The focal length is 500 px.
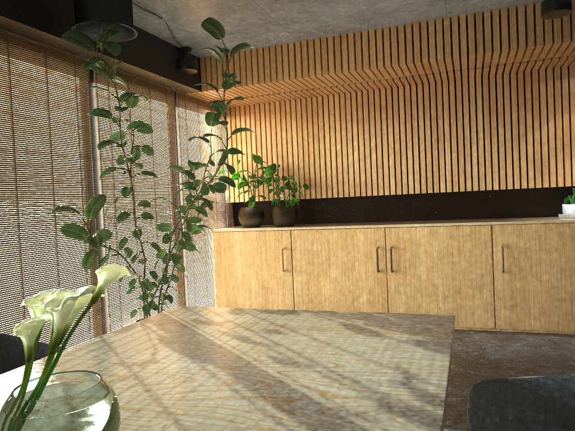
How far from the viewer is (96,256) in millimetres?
4914

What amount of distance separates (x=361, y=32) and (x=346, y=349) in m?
4.38

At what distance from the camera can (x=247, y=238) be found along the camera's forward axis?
6787 millimetres

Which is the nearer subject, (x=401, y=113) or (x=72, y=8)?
(x=72, y=8)

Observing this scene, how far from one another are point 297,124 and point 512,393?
18.2ft

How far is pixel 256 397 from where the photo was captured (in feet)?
5.76

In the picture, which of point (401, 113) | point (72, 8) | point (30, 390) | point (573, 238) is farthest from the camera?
point (401, 113)

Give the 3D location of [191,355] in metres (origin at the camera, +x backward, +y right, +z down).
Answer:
(-2.28, -0.44, 0.64)

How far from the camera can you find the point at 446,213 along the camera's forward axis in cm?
666

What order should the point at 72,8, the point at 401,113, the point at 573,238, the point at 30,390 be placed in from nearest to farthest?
1. the point at 30,390
2. the point at 72,8
3. the point at 573,238
4. the point at 401,113

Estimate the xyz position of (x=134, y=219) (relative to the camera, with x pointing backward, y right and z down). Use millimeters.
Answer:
(-4783, -1470, 35)

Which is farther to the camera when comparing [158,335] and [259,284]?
[259,284]

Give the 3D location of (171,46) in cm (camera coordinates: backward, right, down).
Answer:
(-575, -134, -195)

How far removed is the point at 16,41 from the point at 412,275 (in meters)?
4.74

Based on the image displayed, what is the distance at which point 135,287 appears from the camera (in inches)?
197

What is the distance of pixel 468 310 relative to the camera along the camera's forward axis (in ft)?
19.2

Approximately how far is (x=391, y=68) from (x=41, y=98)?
361 cm

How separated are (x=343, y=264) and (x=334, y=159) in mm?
1524

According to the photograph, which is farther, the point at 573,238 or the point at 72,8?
the point at 573,238

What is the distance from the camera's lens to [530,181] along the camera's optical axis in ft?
20.0

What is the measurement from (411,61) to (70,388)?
16.4 ft

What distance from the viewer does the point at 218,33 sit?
4529mm

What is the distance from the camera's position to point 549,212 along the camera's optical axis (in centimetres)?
623
